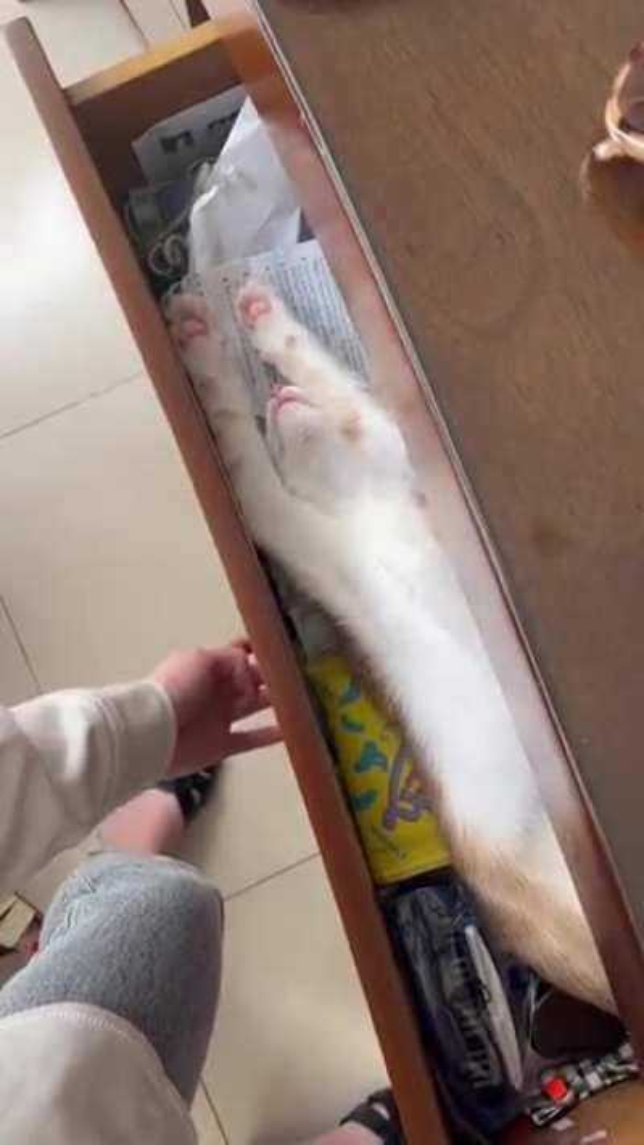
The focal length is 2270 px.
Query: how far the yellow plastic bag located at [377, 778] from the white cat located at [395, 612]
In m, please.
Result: 0.12 m.
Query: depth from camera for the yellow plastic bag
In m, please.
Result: 1.63 m.
